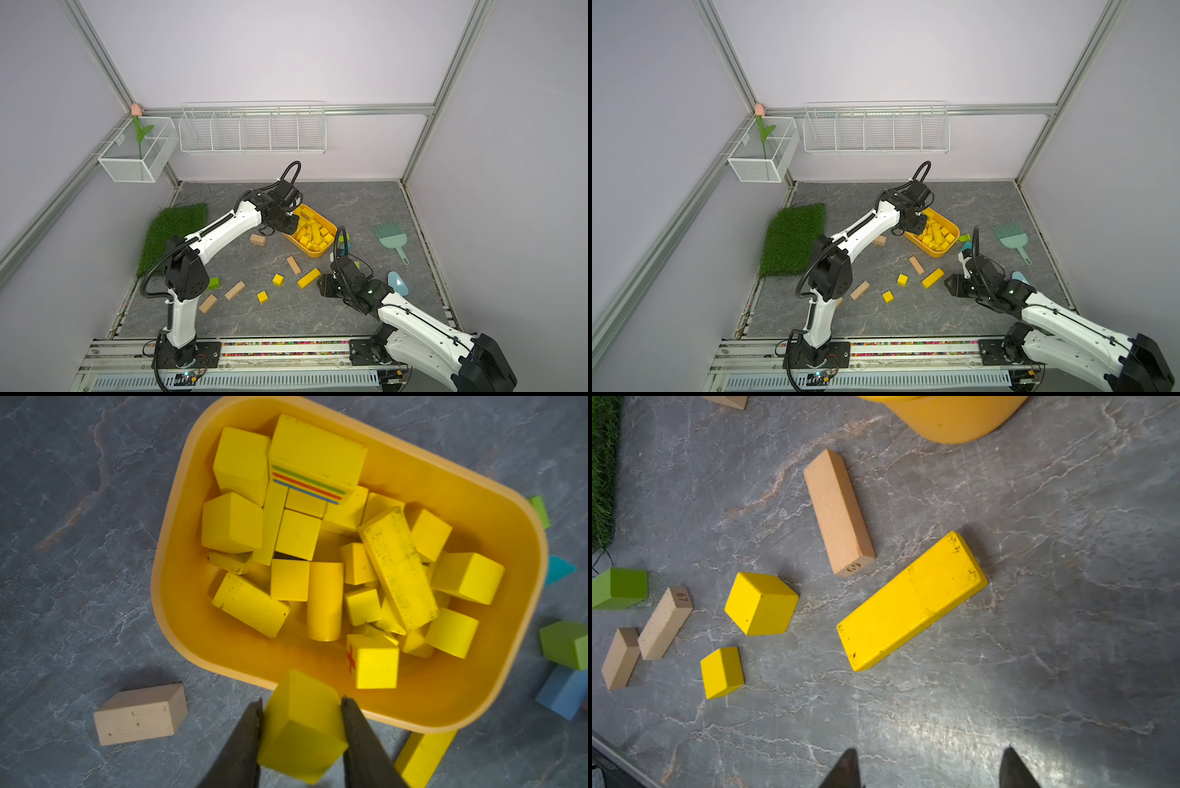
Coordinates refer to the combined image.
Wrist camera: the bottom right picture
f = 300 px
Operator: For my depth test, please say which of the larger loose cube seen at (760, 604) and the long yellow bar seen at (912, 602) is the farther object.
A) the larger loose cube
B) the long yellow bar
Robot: A
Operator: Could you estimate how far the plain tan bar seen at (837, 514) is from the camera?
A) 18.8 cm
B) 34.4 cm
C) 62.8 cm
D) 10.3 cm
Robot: A
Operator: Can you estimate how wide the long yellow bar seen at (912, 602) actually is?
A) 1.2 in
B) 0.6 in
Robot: A
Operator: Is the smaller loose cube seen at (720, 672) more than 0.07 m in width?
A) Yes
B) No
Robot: B
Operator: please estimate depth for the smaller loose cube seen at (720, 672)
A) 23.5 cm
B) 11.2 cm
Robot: A
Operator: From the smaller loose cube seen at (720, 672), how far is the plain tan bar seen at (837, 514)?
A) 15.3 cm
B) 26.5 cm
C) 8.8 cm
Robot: A
